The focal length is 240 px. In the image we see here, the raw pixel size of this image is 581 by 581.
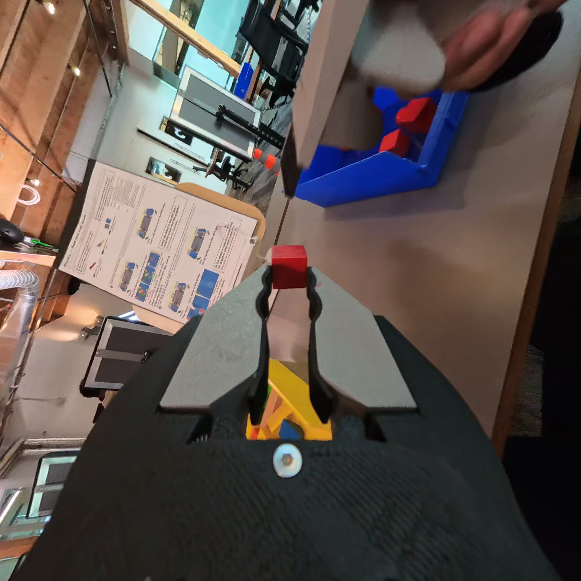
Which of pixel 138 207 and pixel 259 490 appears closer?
pixel 259 490

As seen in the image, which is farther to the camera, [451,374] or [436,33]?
[451,374]

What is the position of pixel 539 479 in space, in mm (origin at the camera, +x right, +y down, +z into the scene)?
(289, 220, 283)

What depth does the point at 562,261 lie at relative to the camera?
31.7 cm

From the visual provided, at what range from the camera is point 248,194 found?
456.1 cm

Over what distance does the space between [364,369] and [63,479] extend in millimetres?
1253

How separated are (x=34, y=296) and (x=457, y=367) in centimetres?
604.2

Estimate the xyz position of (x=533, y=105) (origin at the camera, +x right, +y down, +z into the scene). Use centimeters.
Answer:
(25.0, -19.1, 25.1)

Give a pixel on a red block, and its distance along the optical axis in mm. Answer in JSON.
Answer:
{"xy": [288, 267], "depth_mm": 140}

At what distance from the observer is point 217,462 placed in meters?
0.05

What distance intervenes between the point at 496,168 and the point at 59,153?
23.607 ft

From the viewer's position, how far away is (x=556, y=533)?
10.56 inches

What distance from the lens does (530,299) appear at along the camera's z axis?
217 millimetres

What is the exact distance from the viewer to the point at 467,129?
1.005 feet

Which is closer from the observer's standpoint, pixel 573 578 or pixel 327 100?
pixel 327 100

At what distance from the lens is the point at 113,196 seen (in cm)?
58.5

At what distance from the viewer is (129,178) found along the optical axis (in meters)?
0.58

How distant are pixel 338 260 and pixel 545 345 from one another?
0.31 metres
